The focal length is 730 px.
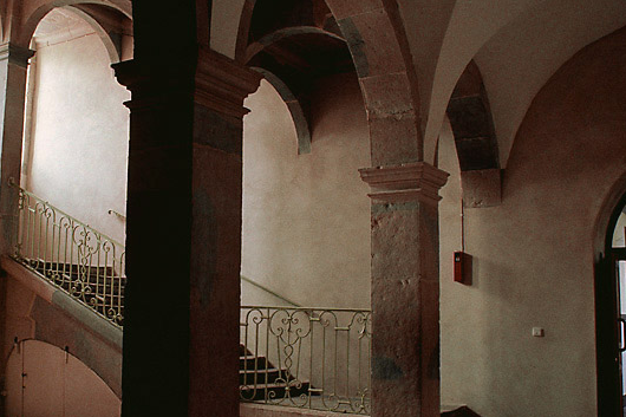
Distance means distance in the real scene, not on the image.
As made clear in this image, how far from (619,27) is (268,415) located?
5.24m

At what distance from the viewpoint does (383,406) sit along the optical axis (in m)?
5.99

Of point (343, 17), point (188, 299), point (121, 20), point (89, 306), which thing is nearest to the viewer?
point (188, 299)

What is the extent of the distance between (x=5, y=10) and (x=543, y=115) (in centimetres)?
633

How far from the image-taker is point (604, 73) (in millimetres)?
7759

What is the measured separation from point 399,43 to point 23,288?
5.19m

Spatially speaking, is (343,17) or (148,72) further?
(343,17)

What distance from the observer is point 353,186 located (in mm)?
9122

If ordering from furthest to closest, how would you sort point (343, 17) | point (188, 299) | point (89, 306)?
1. point (89, 306)
2. point (343, 17)
3. point (188, 299)

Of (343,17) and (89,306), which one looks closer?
(343,17)

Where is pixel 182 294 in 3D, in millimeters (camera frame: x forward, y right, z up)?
(3492, -635, -419)

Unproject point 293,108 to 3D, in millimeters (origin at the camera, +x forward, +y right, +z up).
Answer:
(9308, -253, 1284)

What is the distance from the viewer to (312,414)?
6.55m

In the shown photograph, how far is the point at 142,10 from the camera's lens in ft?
12.3

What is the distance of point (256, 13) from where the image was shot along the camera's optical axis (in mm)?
7749

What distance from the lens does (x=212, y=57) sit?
3.62 m

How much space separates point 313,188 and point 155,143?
580 centimetres

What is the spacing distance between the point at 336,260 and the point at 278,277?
0.88 m

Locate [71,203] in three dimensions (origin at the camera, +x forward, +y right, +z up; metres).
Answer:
(10.92, -3.70, 0.07)

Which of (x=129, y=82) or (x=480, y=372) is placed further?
(x=480, y=372)

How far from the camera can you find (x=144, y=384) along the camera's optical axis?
3.52 m

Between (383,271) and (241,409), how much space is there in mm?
2028

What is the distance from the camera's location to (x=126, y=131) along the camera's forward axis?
10.3 m
